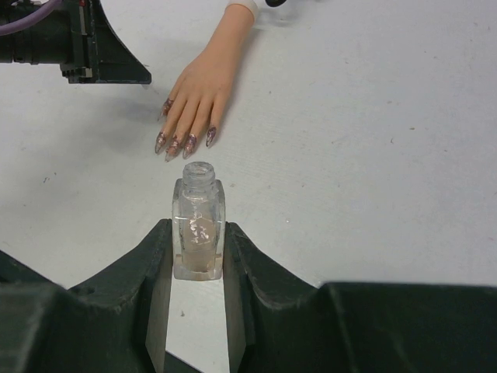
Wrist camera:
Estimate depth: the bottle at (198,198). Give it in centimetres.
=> 12.4 centimetres
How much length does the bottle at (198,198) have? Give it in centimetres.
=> 4.6 centimetres
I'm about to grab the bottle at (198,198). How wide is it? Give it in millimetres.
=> 20 millimetres
